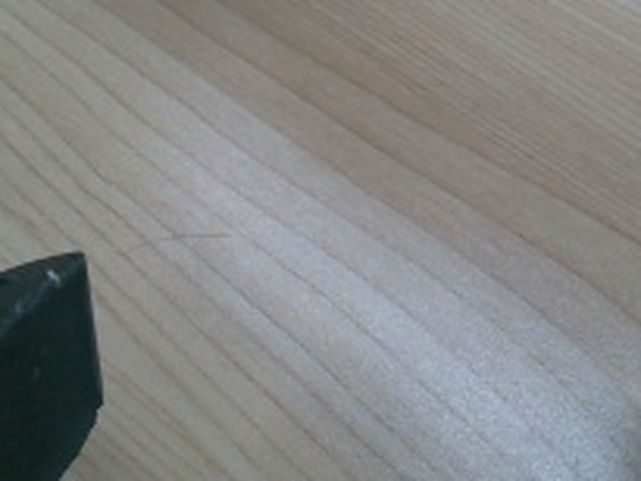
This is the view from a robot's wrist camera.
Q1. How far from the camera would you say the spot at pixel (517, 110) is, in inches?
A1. It's roughly 6.1 in from the lens.

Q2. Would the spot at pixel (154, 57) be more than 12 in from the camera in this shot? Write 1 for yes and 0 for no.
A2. 0

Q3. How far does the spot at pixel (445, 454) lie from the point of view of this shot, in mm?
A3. It's roughly 118 mm from the lens.

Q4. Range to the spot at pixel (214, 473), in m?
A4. I'd estimate 0.122 m.

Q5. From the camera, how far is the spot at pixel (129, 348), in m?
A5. Estimated at 0.137 m.

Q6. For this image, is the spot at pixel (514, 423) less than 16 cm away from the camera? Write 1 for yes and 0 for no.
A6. 1

